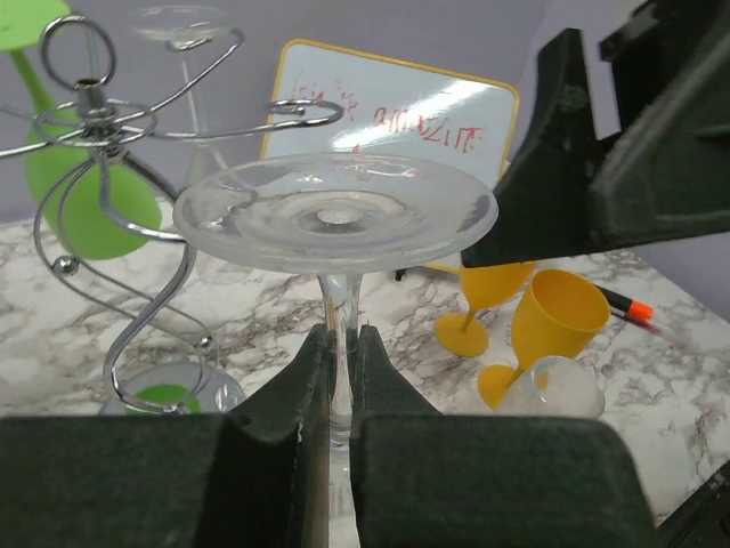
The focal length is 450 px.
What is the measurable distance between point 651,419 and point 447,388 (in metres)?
0.26

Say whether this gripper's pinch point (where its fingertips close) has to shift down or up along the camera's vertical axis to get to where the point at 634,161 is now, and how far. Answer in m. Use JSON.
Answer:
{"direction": "up", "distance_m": 0.047}

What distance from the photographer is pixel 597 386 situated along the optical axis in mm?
341

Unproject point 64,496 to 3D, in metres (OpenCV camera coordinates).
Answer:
(-0.021, 0.015, 0.030)

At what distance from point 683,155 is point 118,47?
0.65 metres

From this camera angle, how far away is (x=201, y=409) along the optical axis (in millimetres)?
441

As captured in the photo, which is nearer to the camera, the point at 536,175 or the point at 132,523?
the point at 132,523

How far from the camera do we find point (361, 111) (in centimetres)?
64.2

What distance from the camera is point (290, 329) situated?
0.56 m

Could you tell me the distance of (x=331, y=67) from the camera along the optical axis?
638 millimetres

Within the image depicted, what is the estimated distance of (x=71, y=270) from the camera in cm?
27.8

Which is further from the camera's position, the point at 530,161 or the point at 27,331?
the point at 27,331

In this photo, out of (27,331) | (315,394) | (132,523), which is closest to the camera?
(132,523)

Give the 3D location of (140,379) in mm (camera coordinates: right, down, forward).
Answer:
(-231, 101, 449)

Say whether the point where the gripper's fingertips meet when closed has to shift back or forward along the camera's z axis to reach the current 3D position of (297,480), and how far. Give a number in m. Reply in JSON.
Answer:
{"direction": "back", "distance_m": 0.095}

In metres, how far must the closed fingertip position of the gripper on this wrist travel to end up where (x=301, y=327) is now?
0.43

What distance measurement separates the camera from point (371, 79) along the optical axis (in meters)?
0.64

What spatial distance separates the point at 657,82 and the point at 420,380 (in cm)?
41.3

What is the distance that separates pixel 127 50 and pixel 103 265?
276 mm

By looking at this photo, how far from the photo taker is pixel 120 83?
1.909 feet

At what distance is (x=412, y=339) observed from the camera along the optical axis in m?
0.58

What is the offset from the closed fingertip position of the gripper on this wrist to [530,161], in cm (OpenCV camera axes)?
(7.1, -6.6, 2.8)

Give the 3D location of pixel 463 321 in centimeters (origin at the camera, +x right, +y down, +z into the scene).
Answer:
(13.0, 5.7, 61.5)

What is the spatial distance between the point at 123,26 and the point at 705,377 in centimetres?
89.9

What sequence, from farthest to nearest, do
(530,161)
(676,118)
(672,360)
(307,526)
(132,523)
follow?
1. (672,360)
2. (530,161)
3. (676,118)
4. (307,526)
5. (132,523)

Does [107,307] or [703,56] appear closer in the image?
[703,56]

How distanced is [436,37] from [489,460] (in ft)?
2.92
